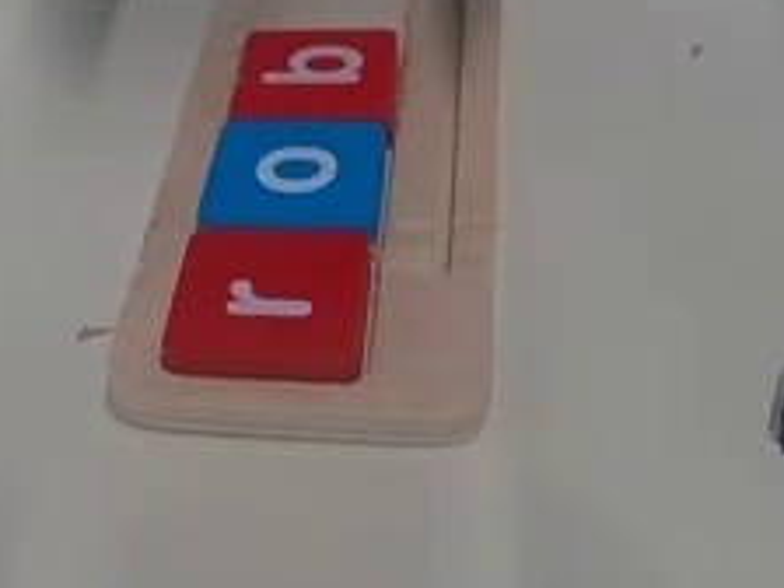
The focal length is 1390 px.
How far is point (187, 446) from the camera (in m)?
0.211
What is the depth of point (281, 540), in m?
0.195
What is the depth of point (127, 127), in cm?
27.4
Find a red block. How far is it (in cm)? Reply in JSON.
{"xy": [274, 306], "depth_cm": 21.9}
